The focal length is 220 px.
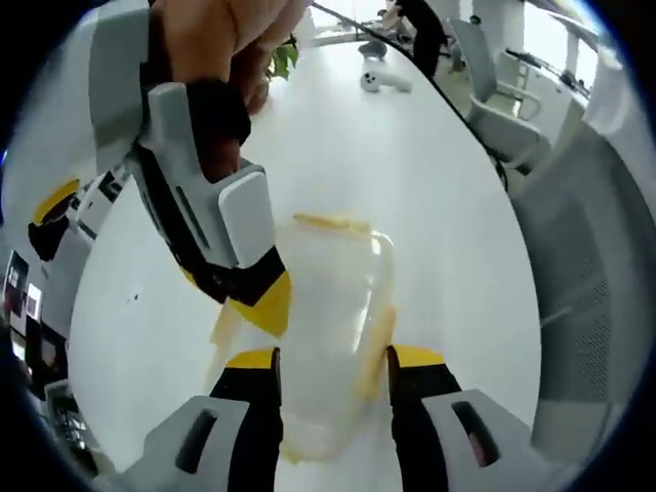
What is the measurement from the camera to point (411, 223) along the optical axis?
239 millimetres

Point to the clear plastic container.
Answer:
[333,297]

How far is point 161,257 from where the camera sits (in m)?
0.30

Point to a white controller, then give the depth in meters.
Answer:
[384, 78], 0.410 meters

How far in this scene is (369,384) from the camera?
165mm

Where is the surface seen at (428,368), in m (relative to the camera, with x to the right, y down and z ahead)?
(0.040, 0.051, 0.075)

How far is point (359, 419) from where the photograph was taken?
14.9cm

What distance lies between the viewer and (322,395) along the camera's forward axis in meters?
0.17

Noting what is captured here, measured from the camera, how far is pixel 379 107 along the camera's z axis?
15.48 inches

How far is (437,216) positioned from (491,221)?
0.08m

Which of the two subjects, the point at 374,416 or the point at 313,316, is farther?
the point at 313,316

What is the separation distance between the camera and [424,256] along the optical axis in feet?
0.71

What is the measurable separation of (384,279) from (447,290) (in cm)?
6.6

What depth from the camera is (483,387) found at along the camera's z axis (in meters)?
0.14

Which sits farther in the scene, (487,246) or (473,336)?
(487,246)

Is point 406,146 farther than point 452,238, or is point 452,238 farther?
point 406,146

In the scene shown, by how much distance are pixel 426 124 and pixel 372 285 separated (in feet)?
1.07

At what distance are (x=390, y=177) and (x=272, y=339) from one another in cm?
24.7

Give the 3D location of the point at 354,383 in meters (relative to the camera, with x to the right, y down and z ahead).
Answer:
(0.019, 0.123, 0.168)

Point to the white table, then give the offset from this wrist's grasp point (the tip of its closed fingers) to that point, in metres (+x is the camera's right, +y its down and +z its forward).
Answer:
[441,205], offset (0.136, -0.102, 0.119)
